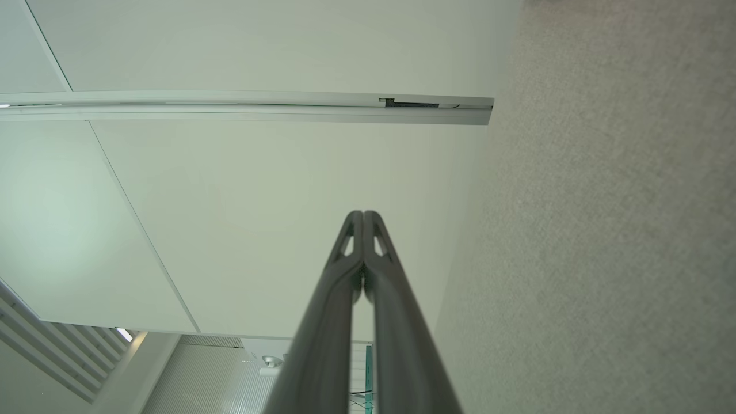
**Out of point <209, 323> and point <374, 152>, which is closer in?**
point <374, 152>

**What's the depth of point <130, 255> in this frame in millimetres?**
972

**What is the distance between the camera and point <124, 23> in millimetres?**
561

**Point <192, 158> farther than point <473, 349> by in millimetres?**
370

**What's the depth of point <468, 152> in this frame in millimetres?**
709

**Say how far point <374, 152> is from point <473, 349>. Measure in millimetres.**
492

